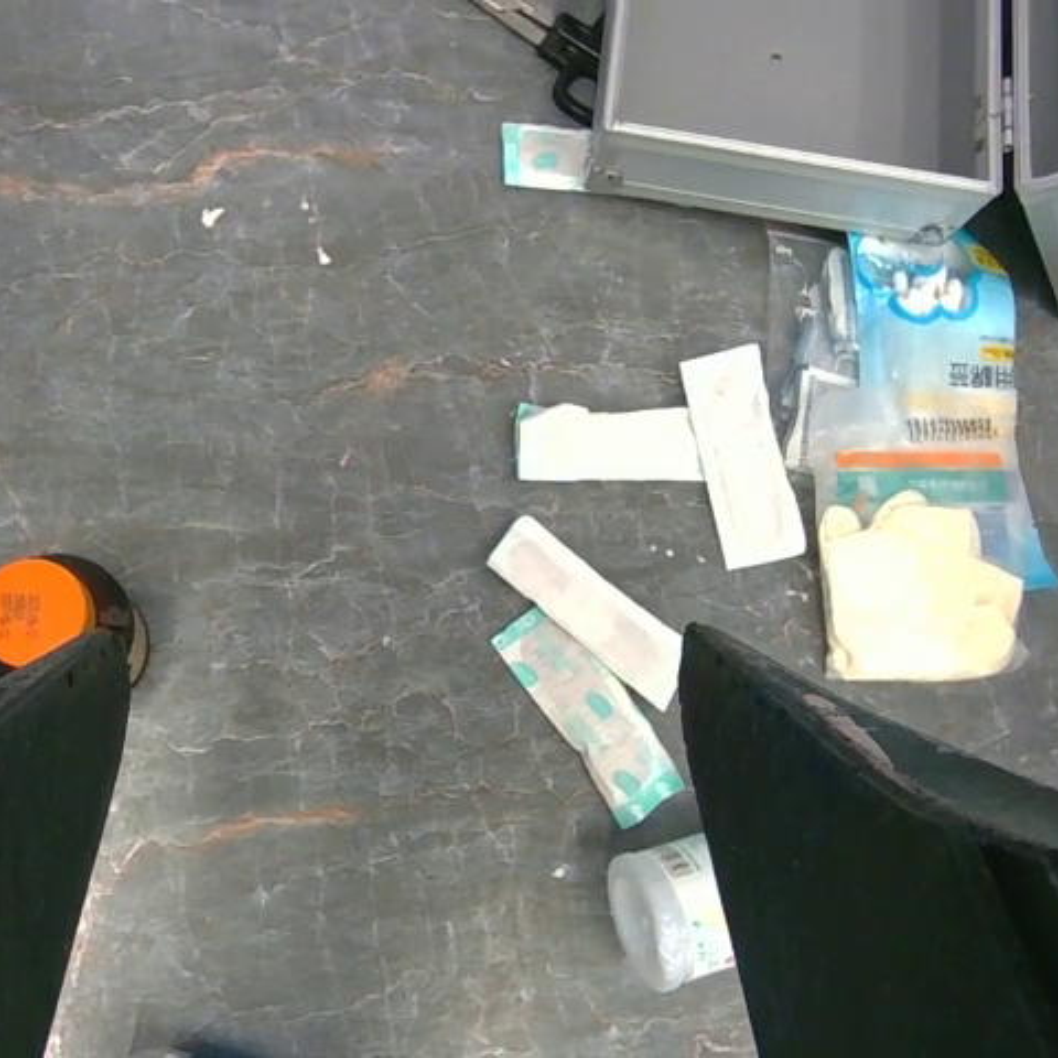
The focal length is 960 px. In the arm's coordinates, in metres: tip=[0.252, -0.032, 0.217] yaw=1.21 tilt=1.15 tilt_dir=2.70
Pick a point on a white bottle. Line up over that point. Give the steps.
White bottle: pixel (660, 880)
Spot straight below the gripper: (305, 726)
Gap right in the picture ≈ 0.117 m
Gap up in the picture ≈ -0.052 m
Picture right, in the arm's axes = (cos(yaw), sin(yaw)) = (cos(1.21), sin(1.21)) = (0.353, 0.936)
Picture up, in the arm's axes = (-sin(yaw), cos(yaw)) = (-0.936, 0.353)
Move = gap right × picture right + gap up × picture up = 0.117 × (0.353, 0.936) + (-0.052) × (-0.936, 0.353) = (0.090, 0.091) m
New position = tip + move = (0.252, -0.032) + (0.090, 0.091) = (0.342, 0.059) m
Length of the move = √(0.090² + 0.091²) = 0.128 m
Lined up before the move (within 0.02 m)? 0.128 ≥ 0.02, so no
